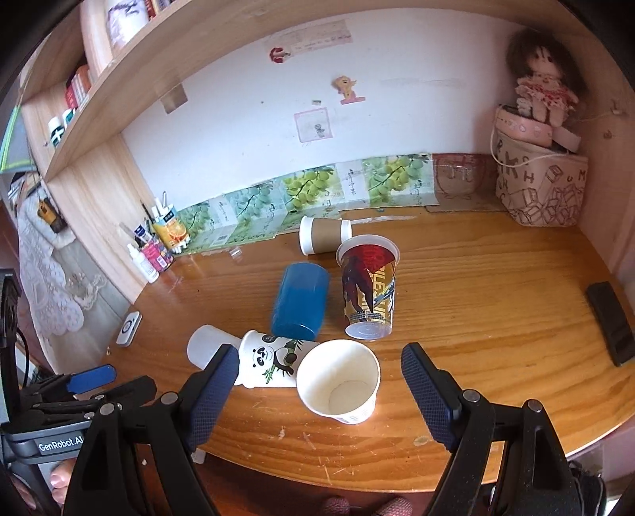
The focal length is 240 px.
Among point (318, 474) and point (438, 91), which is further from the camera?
point (438, 91)

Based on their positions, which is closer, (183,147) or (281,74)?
(281,74)

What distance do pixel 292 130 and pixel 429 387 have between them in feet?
1.740

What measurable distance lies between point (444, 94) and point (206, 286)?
638 millimetres

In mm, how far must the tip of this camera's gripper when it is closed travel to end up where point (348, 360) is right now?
105

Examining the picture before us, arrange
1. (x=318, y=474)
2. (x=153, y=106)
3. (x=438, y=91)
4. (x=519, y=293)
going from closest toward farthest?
(x=318, y=474), (x=519, y=293), (x=438, y=91), (x=153, y=106)

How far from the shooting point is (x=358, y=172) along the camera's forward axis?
1.656 feet

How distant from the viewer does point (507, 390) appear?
7.69 inches

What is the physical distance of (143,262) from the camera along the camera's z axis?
0.555 m

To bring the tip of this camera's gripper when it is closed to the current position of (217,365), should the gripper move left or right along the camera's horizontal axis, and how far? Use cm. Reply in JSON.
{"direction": "left", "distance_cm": 4.4}

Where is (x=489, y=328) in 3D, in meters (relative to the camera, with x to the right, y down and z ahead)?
(0.215, 0.061, 0.257)

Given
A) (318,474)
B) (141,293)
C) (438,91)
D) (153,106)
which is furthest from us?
(141,293)

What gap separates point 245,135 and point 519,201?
59.9 cm

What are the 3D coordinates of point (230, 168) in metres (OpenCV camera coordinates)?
(-0.226, -0.280, 0.537)

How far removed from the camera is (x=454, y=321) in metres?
0.282

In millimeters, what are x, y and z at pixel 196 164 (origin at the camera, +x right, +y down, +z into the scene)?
(-330, -306, 533)

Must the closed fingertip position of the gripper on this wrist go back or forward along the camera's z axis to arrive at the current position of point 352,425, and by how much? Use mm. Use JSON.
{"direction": "forward", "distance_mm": 101}

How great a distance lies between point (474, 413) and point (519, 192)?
0.472 meters

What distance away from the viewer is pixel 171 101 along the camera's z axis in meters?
0.398

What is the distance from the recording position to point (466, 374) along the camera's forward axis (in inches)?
9.02

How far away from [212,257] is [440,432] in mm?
601

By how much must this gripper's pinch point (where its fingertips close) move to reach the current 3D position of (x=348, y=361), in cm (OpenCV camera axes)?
(2.4, 4.0, 9.4)

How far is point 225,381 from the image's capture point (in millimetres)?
93

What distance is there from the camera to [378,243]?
0.956ft

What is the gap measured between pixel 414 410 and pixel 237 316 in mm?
311

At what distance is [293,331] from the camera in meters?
0.296

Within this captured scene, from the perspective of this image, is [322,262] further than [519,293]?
Yes
